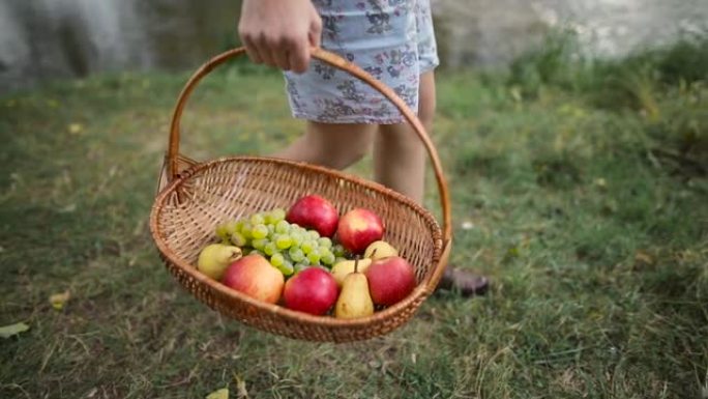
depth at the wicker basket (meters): 1.43
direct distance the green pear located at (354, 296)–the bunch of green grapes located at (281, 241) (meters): 0.15
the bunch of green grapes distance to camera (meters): 1.26
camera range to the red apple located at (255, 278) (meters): 1.18
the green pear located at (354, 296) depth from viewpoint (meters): 1.18
